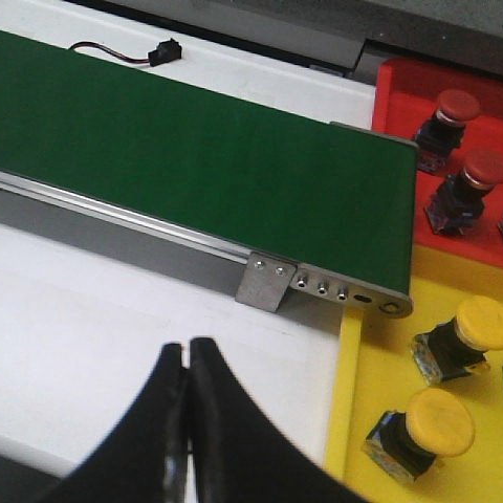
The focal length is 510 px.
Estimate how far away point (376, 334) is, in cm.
40.3
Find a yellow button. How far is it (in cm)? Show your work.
Position in the image: (440, 423)
Opposite edges: (427, 449), (454, 396)
Apparent size = sqrt((454 - 427)**2 + (449 - 396)**2) = 59 px
Actual size ~ 3.6 cm
Depth = focal length * actual size / apparent size = 510 * 3.6 / 59 = 31.1 cm
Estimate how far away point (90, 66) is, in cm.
44.9
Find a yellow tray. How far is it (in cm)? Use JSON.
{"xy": [379, 377], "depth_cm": 38.3}
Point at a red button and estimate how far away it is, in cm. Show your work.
Position in the image: (456, 104)
Opposite edges: (437, 105), (479, 105)
Apparent size = 479 - 437 = 42 px
Actual size ~ 3.6 cm
Depth = focal length * actual size / apparent size = 510 * 3.6 / 42 = 43.7 cm
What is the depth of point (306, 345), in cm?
39.5
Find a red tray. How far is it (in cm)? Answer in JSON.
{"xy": [410, 84], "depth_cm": 57.1}
